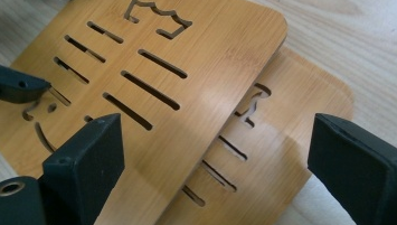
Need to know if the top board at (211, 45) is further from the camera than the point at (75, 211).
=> Yes.
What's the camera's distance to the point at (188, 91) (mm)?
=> Approx. 105 mm.
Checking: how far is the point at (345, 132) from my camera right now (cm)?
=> Approx. 7.5 cm.
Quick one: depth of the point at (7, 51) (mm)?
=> Approx. 164 mm.
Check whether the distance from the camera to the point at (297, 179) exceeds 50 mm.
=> Yes.
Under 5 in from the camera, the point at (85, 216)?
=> Yes.
